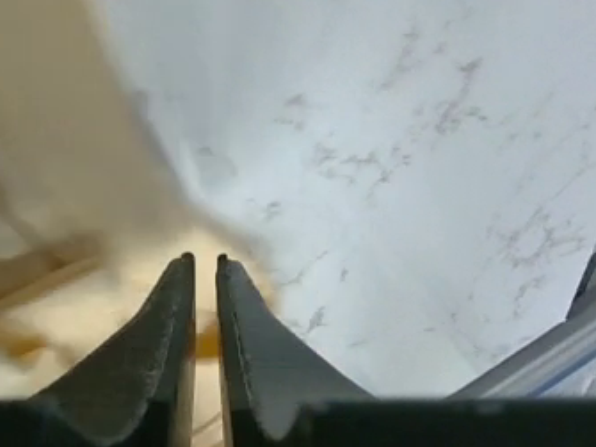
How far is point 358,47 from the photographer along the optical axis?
0.507 feet

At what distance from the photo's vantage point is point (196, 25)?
12.5 cm

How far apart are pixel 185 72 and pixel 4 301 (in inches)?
2.53

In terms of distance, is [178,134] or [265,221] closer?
[178,134]

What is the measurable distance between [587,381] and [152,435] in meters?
0.52

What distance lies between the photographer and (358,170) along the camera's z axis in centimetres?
18.9

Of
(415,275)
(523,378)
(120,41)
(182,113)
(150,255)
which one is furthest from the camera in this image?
(523,378)

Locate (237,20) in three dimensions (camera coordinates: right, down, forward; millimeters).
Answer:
(-12, -39, 130)

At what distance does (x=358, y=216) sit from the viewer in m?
0.21

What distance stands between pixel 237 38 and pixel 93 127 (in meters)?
0.03

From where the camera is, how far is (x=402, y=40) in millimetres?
161

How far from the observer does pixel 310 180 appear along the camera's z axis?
0.18 m

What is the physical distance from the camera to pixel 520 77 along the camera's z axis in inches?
7.95

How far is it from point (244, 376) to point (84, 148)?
63 millimetres

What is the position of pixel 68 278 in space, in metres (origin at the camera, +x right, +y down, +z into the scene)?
(-0.051, 0.012, 0.150)

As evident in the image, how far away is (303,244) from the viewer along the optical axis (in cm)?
20.1

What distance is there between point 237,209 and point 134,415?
0.336 ft

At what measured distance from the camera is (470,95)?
0.19 meters

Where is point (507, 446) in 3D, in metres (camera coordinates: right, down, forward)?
(0.010, 0.011, 0.035)

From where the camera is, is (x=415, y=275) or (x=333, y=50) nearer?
(x=333, y=50)

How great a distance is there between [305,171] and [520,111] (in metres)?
0.08

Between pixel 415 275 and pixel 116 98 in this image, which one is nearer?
pixel 116 98

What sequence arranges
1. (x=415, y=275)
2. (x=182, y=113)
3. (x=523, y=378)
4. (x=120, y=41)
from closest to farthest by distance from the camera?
(x=120, y=41)
(x=182, y=113)
(x=415, y=275)
(x=523, y=378)
